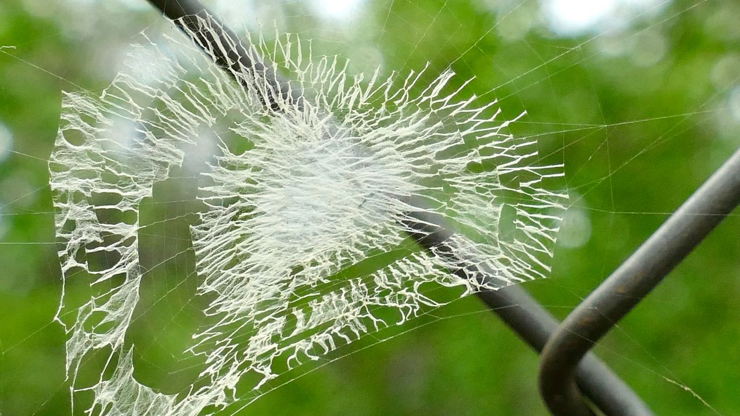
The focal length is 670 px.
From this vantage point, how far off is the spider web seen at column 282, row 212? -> about 6.1 cm
